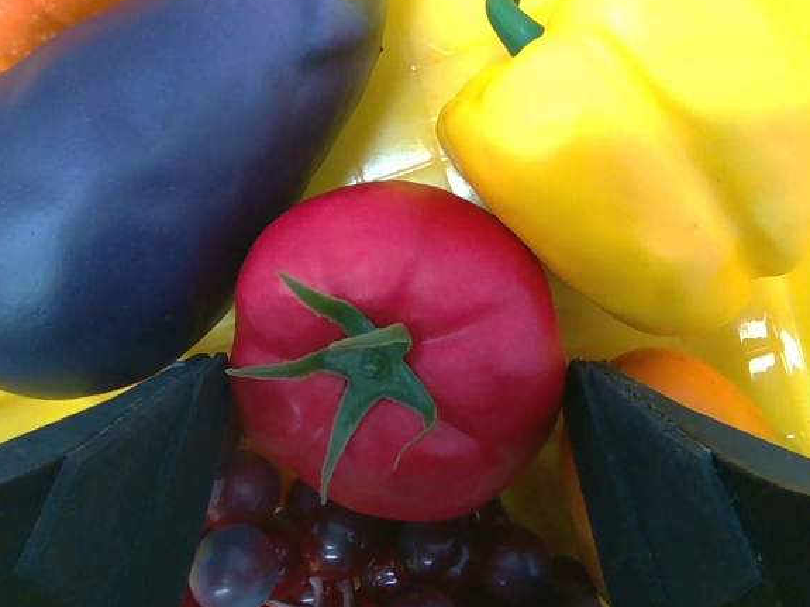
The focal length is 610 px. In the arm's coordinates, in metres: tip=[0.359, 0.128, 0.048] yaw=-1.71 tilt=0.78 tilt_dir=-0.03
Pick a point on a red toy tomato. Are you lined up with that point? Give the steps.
Red toy tomato: pixel (431, 276)
Where the gripper would land if lowered vertically: (395, 368)
Error right in the picture: about 0.010 m
Error up in the picture: about 0.024 m
Picture right, in the arm's axes = (cos(yaw), sin(yaw)) = (cos(-1.71), sin(-1.71)) = (-0.139, -0.990)
Picture up, in the arm's axes = (-sin(yaw), cos(yaw)) = (0.990, -0.139)
Move = error right * picture right + error up * picture up = 0.010 * (-0.139, -0.990) + 0.024 * (0.990, -0.139) = (0.022, -0.013) m
Target = tip + move = (0.359, 0.128) + (0.022, -0.013) = (0.381, 0.115) m
Distance to move = sqrt(0.022^2 + (-0.013)^2) = 0.026 m
Lined up (within 0.02 m)? 0.026 >= 0.02, so no
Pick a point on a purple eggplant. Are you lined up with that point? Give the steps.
Purple eggplant: pixel (95, 182)
Where the gripper would land if lowered vertically: (395, 368)
Error right in the picture: about -0.057 m
Error up in the picture: about 0.042 m
Picture right, in the arm's axes = (cos(yaw), sin(yaw)) = (cos(-1.71), sin(-1.71)) = (-0.139, -0.990)
Picture up, in the arm's axes = (-sin(yaw), cos(yaw)) = (0.990, -0.139)
Move = error right * picture right + error up * picture up = -0.057 * (-0.139, -0.990) + 0.042 * (0.990, -0.139) = (0.050, 0.051) m
Target = tip + move = (0.359, 0.128) + (0.050, 0.051) = (0.409, 0.179) m
Distance to move = sqrt(0.050^2 + 0.051^2) = 0.071 m
Lined up (within 0.02 m)? 0.071 >= 0.02, so no
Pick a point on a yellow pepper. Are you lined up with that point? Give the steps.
Yellow pepper: pixel (643, 142)
Where the gripper would land if lowered vertically: (395, 368)
Error right in the picture: about 0.050 m
Error up in the picture: about 0.049 m
Picture right, in the arm's axes = (cos(yaw), sin(yaw)) = (cos(-1.71), sin(-1.71)) = (-0.139, -0.990)
Picture up, in the arm's axes = (-sin(yaw), cos(yaw)) = (0.990, -0.139)
Move = error right * picture right + error up * picture up = 0.050 * (-0.139, -0.990) + 0.049 * (0.990, -0.139) = (0.042, -0.056) m
Target = tip + move = (0.359, 0.128) + (0.042, -0.056) = (0.401, 0.072) m
Distance to move = sqrt(0.042^2 + (-0.056)^2) = 0.070 m
Lined up (within 0.02 m)? 0.070 >= 0.02, so no
